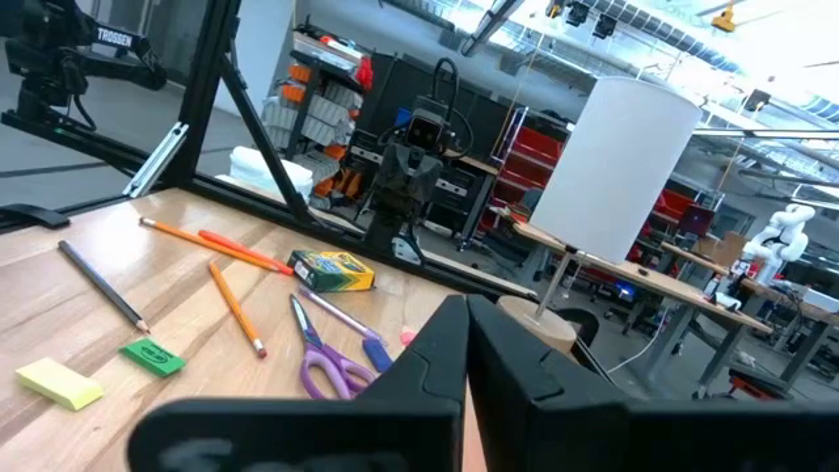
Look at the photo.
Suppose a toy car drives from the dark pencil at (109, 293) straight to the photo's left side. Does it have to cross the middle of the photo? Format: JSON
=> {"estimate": "no"}
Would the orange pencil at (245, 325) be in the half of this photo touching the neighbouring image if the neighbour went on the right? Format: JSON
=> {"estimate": "no"}
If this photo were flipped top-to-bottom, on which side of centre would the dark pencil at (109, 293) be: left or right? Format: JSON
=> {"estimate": "left"}
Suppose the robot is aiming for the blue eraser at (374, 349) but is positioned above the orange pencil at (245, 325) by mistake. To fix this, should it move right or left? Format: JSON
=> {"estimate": "right"}
